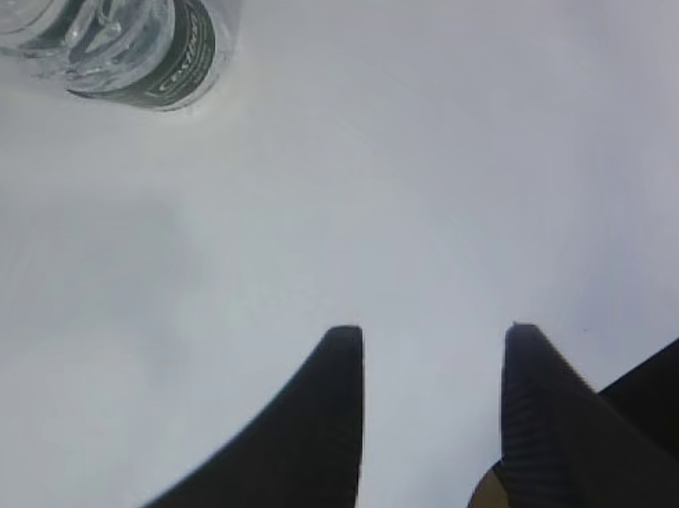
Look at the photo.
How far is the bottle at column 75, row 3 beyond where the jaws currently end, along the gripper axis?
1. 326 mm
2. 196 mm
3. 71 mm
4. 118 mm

4.

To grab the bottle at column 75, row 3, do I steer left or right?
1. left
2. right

1.

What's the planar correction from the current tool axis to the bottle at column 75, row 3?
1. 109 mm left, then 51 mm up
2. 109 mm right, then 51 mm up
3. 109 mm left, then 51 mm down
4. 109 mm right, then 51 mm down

1.

